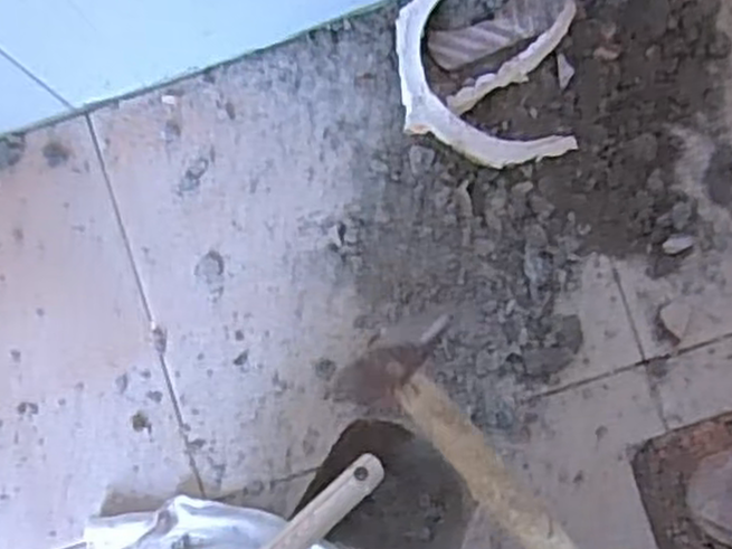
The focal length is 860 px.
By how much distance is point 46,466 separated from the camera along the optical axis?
0.57 m

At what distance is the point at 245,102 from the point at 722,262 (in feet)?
1.10

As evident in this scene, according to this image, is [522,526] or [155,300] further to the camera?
[155,300]

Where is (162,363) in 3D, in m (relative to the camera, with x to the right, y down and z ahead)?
(-0.132, 0.060, 0.573)

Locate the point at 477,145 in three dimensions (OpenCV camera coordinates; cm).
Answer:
(7.2, -8.1, 55.4)

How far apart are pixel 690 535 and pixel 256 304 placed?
323 mm

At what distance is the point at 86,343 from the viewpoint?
22.78 inches

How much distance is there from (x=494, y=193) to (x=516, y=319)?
0.273 feet

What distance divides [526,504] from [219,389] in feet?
0.78

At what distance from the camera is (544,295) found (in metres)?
0.56

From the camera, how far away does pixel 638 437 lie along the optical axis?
0.54m

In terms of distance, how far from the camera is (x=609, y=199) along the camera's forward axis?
1.838 ft

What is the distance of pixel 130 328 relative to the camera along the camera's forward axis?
57.8cm

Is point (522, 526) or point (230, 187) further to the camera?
point (230, 187)

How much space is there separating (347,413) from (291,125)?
195 mm

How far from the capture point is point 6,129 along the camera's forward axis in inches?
23.24

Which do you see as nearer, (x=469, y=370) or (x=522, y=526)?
(x=522, y=526)

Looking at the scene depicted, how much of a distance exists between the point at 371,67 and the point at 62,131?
0.21 metres

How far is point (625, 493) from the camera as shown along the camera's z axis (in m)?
0.54

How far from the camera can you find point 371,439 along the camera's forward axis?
60.0 cm

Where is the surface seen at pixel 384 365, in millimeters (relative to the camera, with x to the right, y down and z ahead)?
(9, 42, 391)
